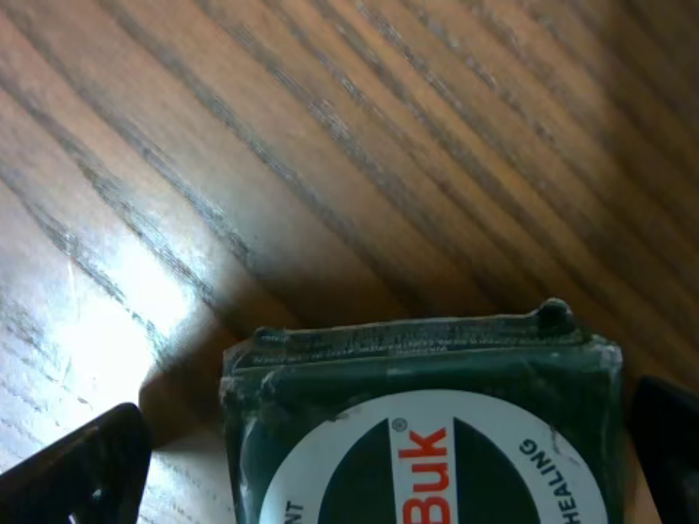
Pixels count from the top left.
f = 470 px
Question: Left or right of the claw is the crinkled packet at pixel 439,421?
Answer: Right

